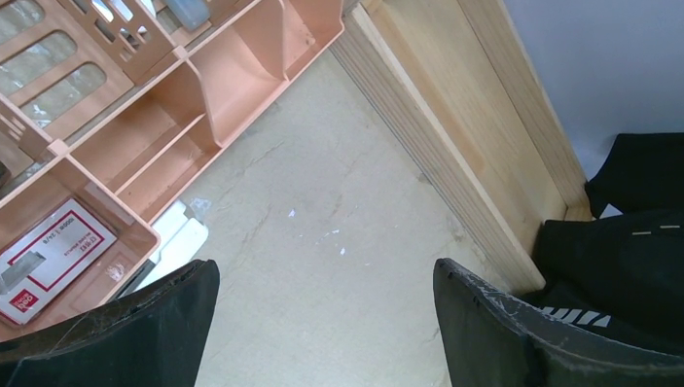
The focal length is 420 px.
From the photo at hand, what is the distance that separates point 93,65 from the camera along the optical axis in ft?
0.914

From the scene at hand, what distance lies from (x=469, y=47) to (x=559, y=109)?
11.21 inches

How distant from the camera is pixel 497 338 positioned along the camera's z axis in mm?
87

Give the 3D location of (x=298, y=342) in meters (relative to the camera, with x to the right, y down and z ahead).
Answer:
(-0.040, 0.136, 0.380)

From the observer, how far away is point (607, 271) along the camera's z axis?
522mm

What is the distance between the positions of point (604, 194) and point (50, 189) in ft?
2.395

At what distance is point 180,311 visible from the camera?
11.3 cm

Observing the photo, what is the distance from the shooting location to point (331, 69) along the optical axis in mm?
410

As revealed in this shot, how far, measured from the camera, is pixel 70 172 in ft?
0.698

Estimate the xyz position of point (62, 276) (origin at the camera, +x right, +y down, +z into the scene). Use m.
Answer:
(-0.168, 0.050, 0.250)

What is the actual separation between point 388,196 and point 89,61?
0.300m

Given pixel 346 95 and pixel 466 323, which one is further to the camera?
pixel 346 95

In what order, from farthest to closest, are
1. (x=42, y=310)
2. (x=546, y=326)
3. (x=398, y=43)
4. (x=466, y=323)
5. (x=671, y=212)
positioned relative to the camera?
(x=671, y=212), (x=398, y=43), (x=42, y=310), (x=466, y=323), (x=546, y=326)

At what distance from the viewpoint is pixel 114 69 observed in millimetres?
283

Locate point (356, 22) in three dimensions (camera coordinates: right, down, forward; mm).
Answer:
(13, -149, 366)

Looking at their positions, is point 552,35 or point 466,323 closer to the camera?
point 466,323

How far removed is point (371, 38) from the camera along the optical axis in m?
0.374

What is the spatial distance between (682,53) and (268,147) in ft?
1.910

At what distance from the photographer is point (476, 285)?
0.111m

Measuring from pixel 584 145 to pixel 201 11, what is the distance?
72.9 cm

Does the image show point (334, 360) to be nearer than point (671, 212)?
Yes

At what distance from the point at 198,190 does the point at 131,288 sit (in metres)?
0.088

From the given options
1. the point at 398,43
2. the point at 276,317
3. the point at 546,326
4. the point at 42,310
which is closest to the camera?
the point at 546,326
